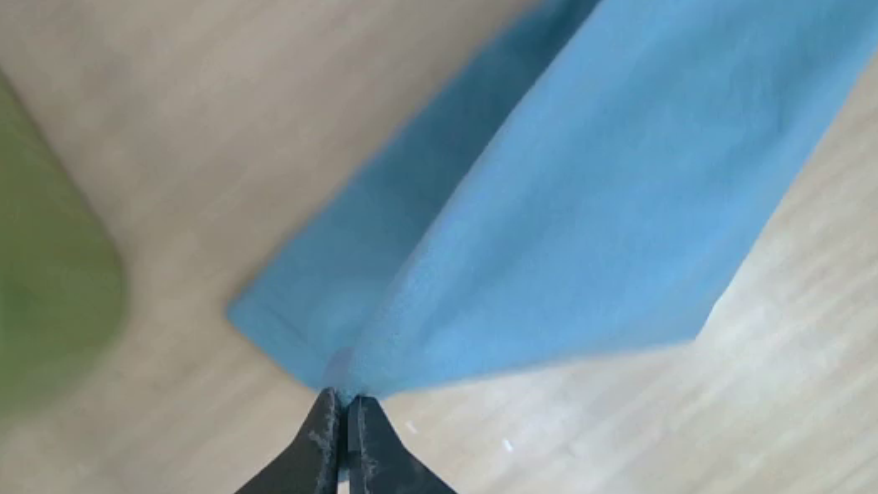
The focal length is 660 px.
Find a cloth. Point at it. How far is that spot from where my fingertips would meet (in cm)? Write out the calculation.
Where the fingertips would meet: pixel (348, 404), depth: about 14.9 cm
Cloth: pixel (571, 206), depth: about 37.0 cm
Forward = object depth - fingertip depth = 37.0 - 14.9 = 22.1 cm
Right of the fingertips: about 12.1 cm
Down from the fingertips: about -8.4 cm
Straight-line distance = sqrt(forward^2 + right^2 + down^2) = sqrt(22.1^2 + 12.1^2 + (-8.4)^2) = 26.6 cm
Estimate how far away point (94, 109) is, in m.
0.414
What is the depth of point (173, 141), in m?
0.412
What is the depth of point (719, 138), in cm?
37.5
